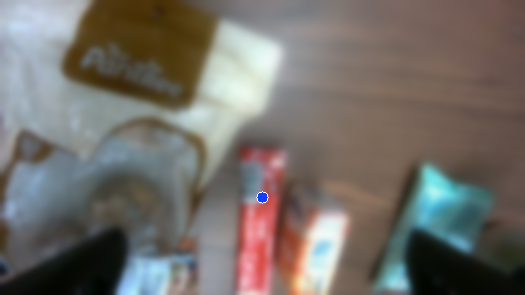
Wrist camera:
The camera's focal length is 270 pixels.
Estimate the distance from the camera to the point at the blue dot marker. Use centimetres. 20.1
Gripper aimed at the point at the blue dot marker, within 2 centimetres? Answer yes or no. no
